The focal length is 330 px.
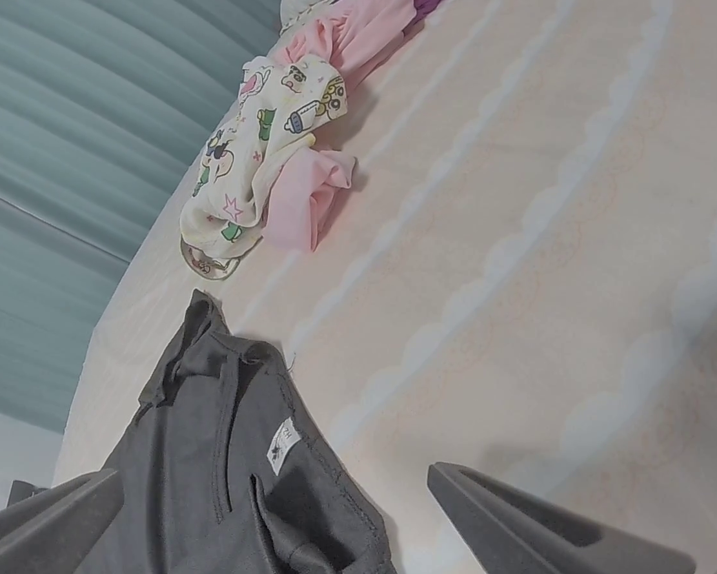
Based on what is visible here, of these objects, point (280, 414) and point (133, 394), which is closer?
point (280, 414)

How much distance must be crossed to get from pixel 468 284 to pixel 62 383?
2480 mm

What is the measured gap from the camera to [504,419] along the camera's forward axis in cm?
12.3

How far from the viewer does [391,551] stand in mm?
120

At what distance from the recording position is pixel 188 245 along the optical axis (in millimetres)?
323

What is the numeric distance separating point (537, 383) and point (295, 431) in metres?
0.132

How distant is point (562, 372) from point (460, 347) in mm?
45

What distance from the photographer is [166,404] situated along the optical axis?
0.307m

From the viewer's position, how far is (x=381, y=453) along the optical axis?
149 millimetres

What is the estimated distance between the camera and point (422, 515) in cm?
12.1

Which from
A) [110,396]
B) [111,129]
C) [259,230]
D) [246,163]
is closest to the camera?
[246,163]

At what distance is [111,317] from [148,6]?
132.4 cm

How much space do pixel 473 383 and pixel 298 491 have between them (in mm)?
108

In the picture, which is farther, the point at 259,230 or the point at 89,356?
the point at 89,356

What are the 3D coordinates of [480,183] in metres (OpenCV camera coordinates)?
(0.069, -0.057, 0.186)

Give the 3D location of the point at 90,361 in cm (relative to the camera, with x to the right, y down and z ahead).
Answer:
(-94.2, 26.4, 91.9)

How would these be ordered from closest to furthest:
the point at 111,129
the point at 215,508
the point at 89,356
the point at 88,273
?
the point at 215,508
the point at 89,356
the point at 111,129
the point at 88,273

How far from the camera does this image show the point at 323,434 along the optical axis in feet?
0.581

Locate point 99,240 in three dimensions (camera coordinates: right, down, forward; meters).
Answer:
(-1.266, -0.256, 1.328)

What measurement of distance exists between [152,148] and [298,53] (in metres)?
1.306

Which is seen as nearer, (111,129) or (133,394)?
(133,394)

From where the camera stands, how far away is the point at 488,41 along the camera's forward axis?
0.232 m

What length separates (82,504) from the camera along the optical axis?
51mm
